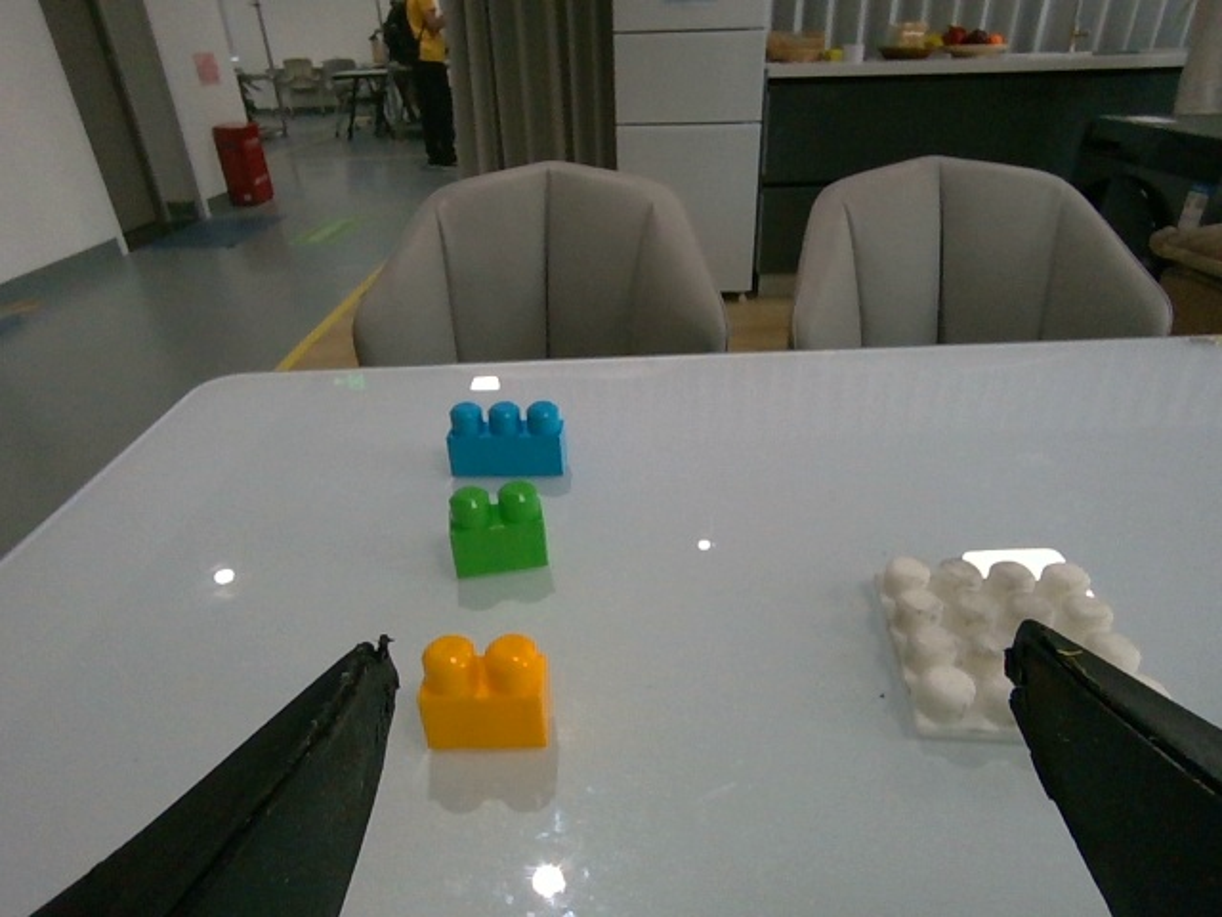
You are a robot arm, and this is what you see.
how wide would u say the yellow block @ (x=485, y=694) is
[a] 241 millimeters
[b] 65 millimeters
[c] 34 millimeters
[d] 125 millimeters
[b] 65 millimeters
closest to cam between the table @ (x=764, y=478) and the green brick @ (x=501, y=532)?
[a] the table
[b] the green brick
[b] the green brick
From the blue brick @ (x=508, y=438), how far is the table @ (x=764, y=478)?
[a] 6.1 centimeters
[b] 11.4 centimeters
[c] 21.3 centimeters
[c] 21.3 centimeters
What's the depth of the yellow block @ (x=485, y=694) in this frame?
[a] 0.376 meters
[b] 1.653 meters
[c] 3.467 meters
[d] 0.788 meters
[a] 0.376 meters
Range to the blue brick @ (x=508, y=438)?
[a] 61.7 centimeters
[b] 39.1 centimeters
[a] 61.7 centimeters
